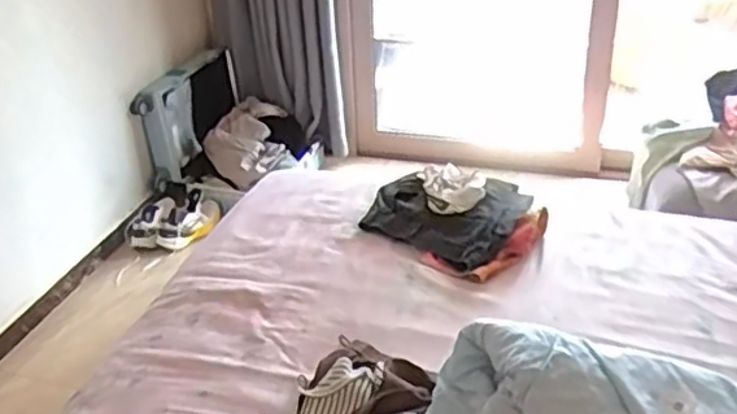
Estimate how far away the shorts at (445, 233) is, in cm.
186.3
